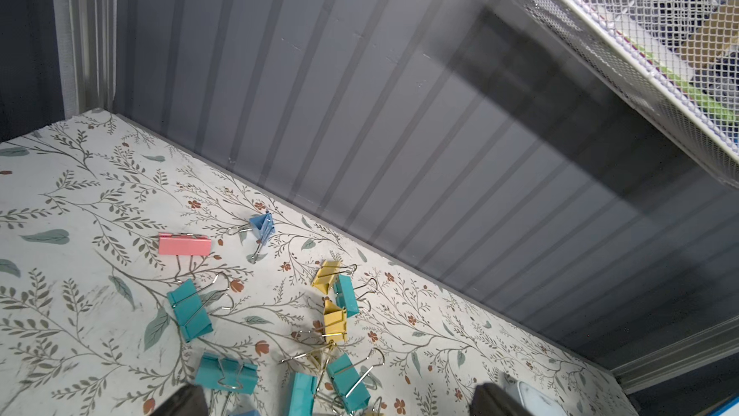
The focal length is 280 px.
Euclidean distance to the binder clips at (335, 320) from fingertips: 8.7 inches
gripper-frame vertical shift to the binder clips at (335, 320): down by 5.1 inches
